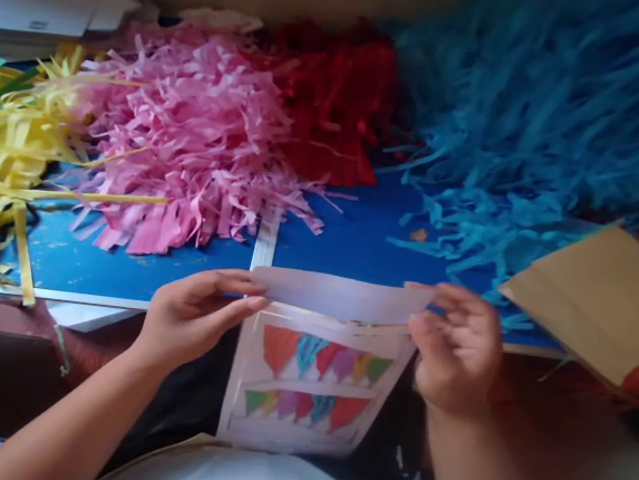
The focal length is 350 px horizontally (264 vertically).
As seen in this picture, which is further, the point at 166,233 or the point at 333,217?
the point at 333,217

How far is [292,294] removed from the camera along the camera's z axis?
11.27 inches

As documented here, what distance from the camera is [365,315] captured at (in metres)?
0.292

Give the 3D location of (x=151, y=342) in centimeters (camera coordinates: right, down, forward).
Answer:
(-12.9, 10.4, 24.5)

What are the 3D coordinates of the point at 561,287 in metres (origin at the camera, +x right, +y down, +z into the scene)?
(0.263, 0.072, 0.418)

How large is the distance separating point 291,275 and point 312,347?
0.263 feet

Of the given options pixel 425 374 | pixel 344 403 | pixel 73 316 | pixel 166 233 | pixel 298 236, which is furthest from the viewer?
pixel 73 316

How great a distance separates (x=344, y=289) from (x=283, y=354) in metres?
0.091

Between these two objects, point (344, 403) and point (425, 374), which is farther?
point (344, 403)

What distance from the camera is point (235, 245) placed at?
15.12 inches

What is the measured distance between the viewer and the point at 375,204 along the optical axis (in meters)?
0.456

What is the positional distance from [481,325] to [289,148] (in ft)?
1.103

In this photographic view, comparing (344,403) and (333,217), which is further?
(333,217)

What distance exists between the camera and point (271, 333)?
0.281 metres

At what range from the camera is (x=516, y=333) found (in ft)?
1.272

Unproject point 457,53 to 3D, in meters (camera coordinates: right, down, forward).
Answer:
(0.164, -0.299, 0.500)

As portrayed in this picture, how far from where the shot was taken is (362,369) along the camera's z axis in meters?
0.289

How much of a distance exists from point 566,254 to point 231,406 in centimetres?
41.9

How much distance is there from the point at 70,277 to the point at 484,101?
0.533 metres

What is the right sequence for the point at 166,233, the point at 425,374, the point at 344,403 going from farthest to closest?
the point at 166,233, the point at 344,403, the point at 425,374

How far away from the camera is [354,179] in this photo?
0.457 metres

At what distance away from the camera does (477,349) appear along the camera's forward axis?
0.273m

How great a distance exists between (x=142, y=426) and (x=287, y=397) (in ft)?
0.591
